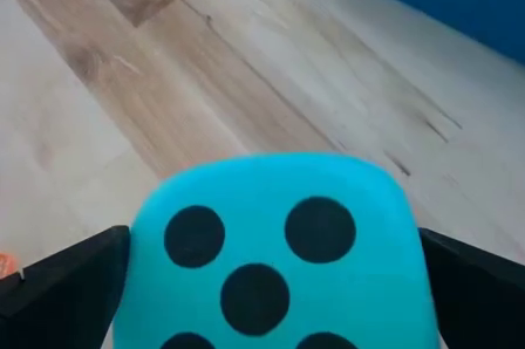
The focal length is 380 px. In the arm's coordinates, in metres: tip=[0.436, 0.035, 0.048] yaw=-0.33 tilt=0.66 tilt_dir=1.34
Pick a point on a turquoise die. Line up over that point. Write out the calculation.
Turquoise die: at (277, 271)
Going straight down, the gripper lands at: (271, 241)
Offset right in the picture ≈ 0.001 m
Offset up in the picture ≈ -0.009 m
Picture right, in the arm's axes = (cos(yaw), sin(yaw)) = (cos(-0.33), sin(-0.33)) = (0.946, -0.324)
Picture up, in the arm's axes = (-sin(yaw), cos(yaw)) = (0.324, 0.946)
Move = offset right * picture right + offset up * picture up = 0.001 * (0.946, -0.324) + (-0.009) * (0.324, 0.946) = (-0.002, -0.009) m
Target = tip + move = (0.436, 0.035) + (-0.002, -0.009) = (0.434, 0.026) m
Length of the move = sqrt((-0.002)^2 + (-0.009)^2) = 0.009 m
Lined up to begin with (within 0.02 m)? 0.009 < 0.02, so yes
